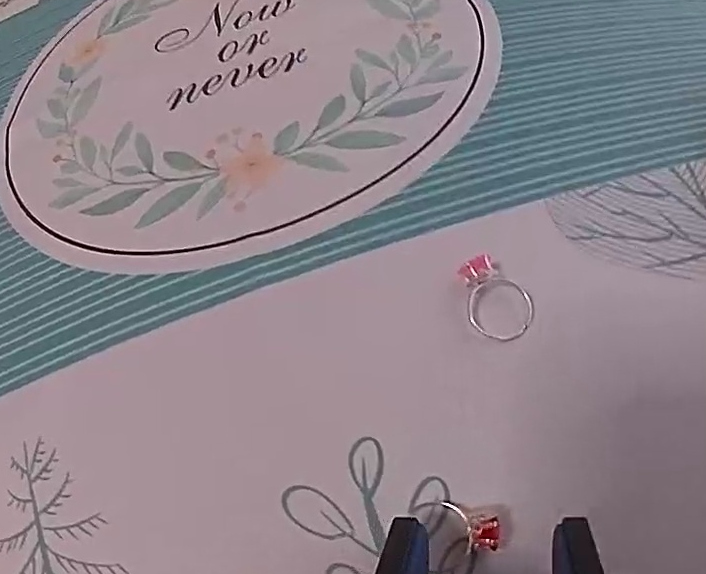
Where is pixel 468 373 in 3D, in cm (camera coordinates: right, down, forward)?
(2.8, 2.1, 14.8)

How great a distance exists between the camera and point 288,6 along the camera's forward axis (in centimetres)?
23.9

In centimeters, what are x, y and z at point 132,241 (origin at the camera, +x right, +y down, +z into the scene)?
(-6.9, -1.5, 18.2)

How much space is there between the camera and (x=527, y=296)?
15.7 cm

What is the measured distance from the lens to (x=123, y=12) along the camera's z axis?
0.258m

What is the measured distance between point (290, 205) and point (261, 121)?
0.041 meters

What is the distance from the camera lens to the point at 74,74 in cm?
23.6

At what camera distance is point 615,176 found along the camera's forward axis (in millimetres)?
177

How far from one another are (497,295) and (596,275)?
0.029 m

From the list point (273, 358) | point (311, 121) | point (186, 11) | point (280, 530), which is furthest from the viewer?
point (186, 11)

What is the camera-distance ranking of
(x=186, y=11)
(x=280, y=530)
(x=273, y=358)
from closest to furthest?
(x=280, y=530) → (x=273, y=358) → (x=186, y=11)

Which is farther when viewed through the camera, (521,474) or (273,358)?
(273,358)

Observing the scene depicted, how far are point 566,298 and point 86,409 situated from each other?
13.3cm

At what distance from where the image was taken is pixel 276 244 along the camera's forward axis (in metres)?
0.175

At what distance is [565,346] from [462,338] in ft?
0.087

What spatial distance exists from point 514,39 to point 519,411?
0.148 meters

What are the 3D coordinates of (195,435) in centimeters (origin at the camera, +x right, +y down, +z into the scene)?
(-4.0, 3.5, 14.7)

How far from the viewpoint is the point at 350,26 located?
228mm

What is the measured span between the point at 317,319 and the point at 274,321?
0.012 m

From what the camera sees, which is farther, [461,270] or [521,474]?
[461,270]

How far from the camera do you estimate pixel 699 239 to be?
162 millimetres

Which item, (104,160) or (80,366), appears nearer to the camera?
(80,366)

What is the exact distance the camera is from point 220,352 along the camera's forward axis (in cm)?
15.9
